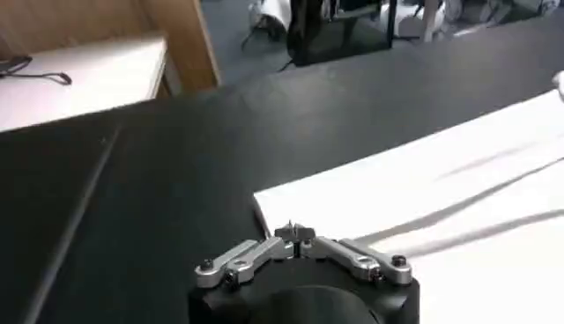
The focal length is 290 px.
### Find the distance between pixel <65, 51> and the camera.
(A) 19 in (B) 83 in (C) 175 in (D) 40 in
D

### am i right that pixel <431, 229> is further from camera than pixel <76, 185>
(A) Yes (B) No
B

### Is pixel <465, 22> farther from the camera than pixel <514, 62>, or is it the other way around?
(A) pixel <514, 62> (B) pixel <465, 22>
B

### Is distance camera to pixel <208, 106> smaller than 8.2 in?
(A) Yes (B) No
B

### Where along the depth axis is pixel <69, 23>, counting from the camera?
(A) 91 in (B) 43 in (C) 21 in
B

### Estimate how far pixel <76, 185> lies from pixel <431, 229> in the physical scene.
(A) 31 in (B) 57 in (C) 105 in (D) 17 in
D

